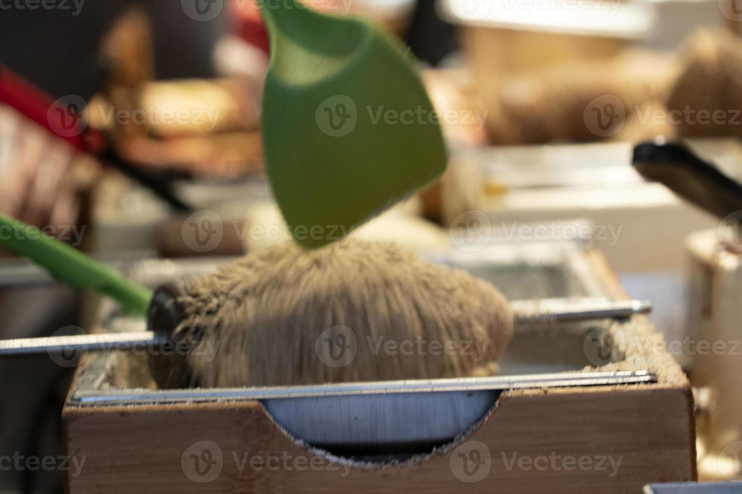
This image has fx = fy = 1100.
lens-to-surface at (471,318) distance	47.5 centimetres
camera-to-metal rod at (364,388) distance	43.7 centimetres
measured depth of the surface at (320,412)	44.0 centimetres
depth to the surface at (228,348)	46.8 centimetres
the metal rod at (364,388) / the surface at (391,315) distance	4.1 centimetres
